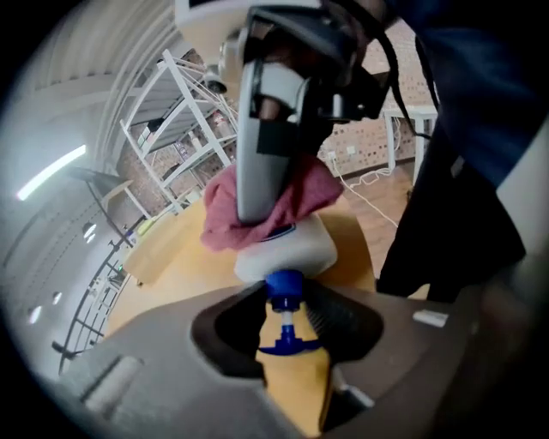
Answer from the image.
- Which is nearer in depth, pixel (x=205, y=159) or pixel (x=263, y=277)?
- Pixel (x=263, y=277).
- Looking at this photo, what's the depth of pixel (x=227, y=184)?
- Approx. 102 mm.
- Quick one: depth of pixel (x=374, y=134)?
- Approx. 1107 mm.
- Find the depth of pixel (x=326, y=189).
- Approx. 100 mm.
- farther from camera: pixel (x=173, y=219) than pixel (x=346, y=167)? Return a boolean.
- False
